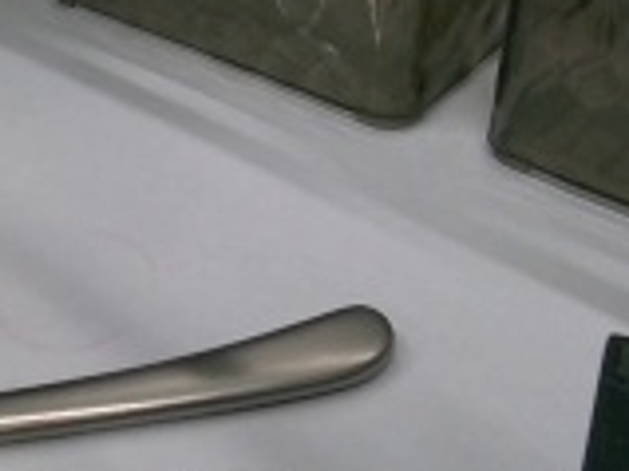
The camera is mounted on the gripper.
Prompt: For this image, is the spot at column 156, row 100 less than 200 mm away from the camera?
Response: Nope.

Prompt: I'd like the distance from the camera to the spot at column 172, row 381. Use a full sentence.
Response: The depth of the spot at column 172, row 381 is 175 mm.

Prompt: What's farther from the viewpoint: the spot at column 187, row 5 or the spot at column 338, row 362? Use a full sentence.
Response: Of the spot at column 187, row 5 and the spot at column 338, row 362, the more remote from the camera is the spot at column 187, row 5.

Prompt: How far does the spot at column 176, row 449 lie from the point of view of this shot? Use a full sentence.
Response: Measured from the camera, the spot at column 176, row 449 is 166 mm away.

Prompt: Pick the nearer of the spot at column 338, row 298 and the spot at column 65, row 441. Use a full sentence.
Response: Depth-wise, of the spot at column 338, row 298 and the spot at column 65, row 441, the nearer is the spot at column 65, row 441.

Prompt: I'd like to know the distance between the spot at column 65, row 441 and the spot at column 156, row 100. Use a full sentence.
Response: From the spot at column 65, row 441 to the spot at column 156, row 100 it is 121 mm.

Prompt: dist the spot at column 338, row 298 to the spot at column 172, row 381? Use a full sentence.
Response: The vector from the spot at column 338, row 298 to the spot at column 172, row 381 has a length of 43 mm.

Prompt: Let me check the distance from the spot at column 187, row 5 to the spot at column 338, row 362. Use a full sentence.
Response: The actual distance between the spot at column 187, row 5 and the spot at column 338, row 362 is close to 133 mm.

